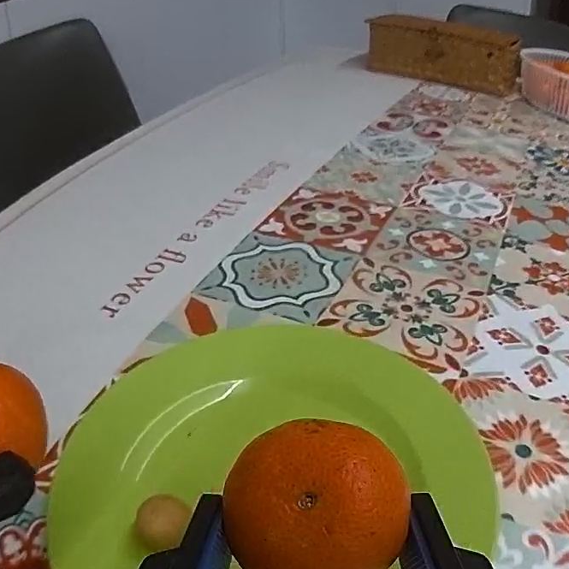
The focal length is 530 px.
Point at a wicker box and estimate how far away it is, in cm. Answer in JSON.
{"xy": [461, 56], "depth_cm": 73.2}
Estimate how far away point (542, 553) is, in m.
0.234
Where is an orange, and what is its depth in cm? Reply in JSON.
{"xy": [314, 495], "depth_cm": 10.0}
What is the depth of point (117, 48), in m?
1.050
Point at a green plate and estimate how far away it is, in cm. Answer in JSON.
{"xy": [176, 423], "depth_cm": 28.3}
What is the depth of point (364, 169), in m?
0.521
